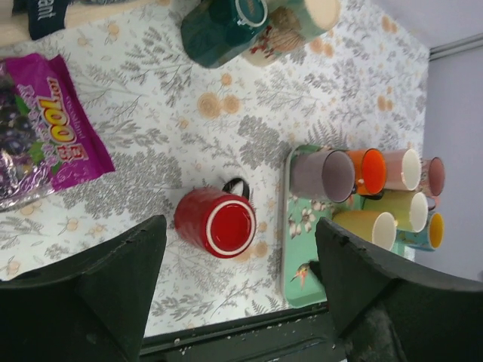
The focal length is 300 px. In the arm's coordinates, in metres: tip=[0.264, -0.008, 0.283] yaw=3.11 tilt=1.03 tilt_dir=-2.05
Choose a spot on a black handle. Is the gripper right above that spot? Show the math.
Black handle: at (235, 180)
Going straight down, the gripper lands at: (113, 201)
Gap right in the image ≈ 0.184 m
Gap up in the image ≈ 0.031 m
Image right, in the arm's axes = (cos(yaw), sin(yaw)) = (cos(3.11), sin(3.11)) = (-1.000, 0.032)
Image up, in the arm's axes = (-sin(yaw), cos(yaw)) = (-0.032, -1.000)
Move = gap right · image right + gap up · image up = 0.184 · (-1.000, 0.032) + 0.031 · (-0.032, -1.000) = (-0.185, -0.025) m
Target = tip + move = (0.264, -0.008) + (-0.185, -0.025) = (0.079, -0.033) m
Distance to move = √((-0.185)² + (-0.025)²) = 0.187 m
Lined up (within 0.02 m)? 0.187 ≥ 0.02, so no
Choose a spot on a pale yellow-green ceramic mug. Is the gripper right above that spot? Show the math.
Pale yellow-green ceramic mug: at (374, 226)
Going straight down, the gripper lands at: (113, 201)
Gap right in the image ≈ 0.417 m
Gap up in the image ≈ -0.046 m
Image right, in the arm's axes = (cos(yaw), sin(yaw)) = (cos(3.11), sin(3.11)) = (-1.000, 0.032)
Image up, in the arm's axes = (-sin(yaw), cos(yaw)) = (-0.032, -1.000)
Move = gap right · image right + gap up · image up = 0.417 · (-1.000, 0.032) + (-0.046) · (-0.032, -1.000) = (-0.416, 0.059) m
Target = tip + move = (0.264, -0.008) + (-0.416, 0.059) = (-0.152, 0.051) m
Distance to move = √((-0.416)² + 0.059²) = 0.420 m
Lined up (within 0.02 m)? 0.420 ≥ 0.02, so no
